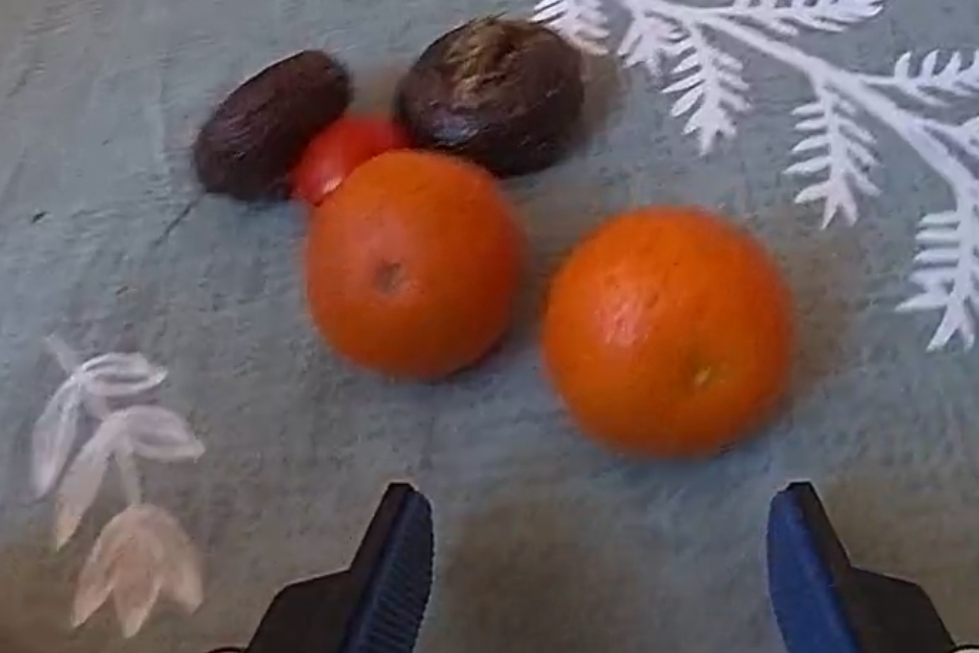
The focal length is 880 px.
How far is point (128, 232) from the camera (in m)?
0.19
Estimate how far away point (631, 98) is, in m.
0.20
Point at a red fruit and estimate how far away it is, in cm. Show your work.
Location: (320, 154)
Edge pixels: (292, 184), (392, 119)
Size in the image = sqrt((392 - 292)^2 + (184 - 119)^2) = 119 px
Physical size: about 2.5 cm
Depth = focal length * physical size / size in the image = 880 * 2.5 / 119 = 18.5 cm
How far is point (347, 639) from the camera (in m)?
0.09
